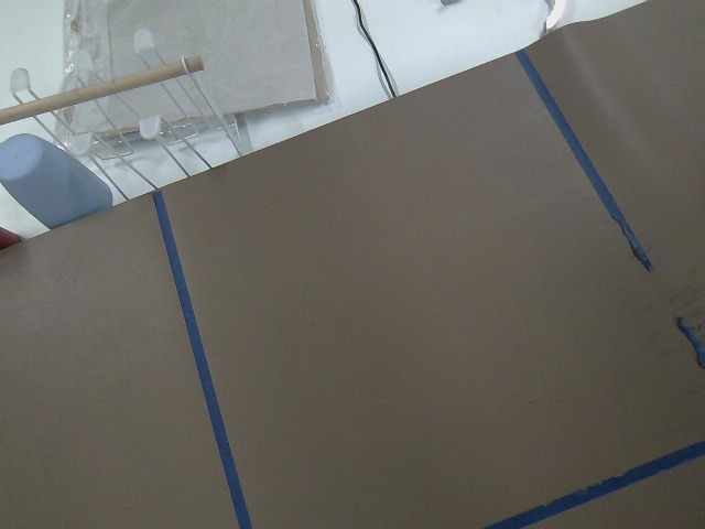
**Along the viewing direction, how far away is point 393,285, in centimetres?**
47.2 centimetres

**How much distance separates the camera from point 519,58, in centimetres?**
52.6 centimetres

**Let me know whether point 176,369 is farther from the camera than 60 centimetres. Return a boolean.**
false

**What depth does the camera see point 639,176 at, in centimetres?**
47.8 centimetres

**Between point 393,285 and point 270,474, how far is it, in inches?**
7.7 inches

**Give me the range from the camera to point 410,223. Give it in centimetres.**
48.8 centimetres

